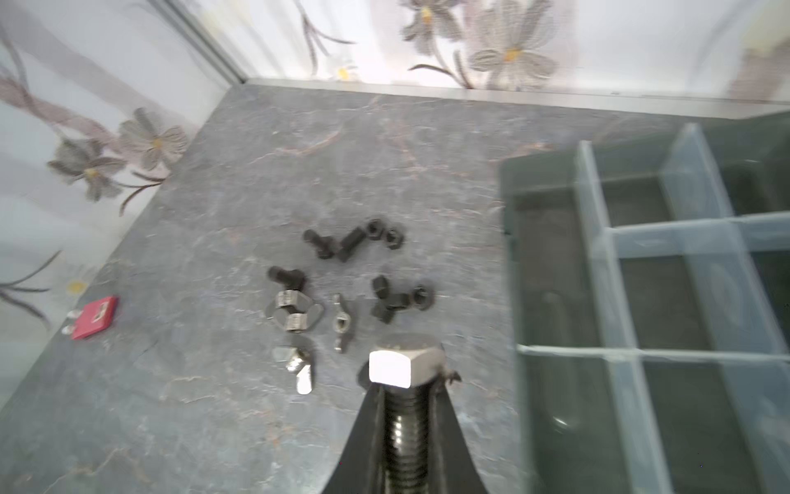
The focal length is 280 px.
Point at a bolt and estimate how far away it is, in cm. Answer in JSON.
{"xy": [289, 278], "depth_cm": 31.5}
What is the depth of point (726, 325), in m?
0.174
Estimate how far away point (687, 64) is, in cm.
26.1
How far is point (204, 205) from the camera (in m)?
0.468
